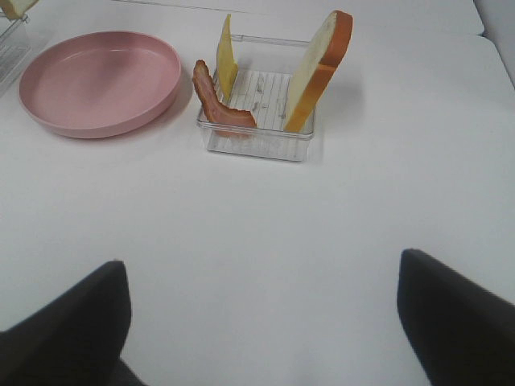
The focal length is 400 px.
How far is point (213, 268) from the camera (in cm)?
38.3
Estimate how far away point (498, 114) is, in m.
0.53
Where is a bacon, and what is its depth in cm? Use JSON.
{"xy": [217, 112], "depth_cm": 46.5}
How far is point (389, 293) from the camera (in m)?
0.37
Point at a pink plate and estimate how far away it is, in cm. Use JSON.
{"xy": [99, 84], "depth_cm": 55.0}
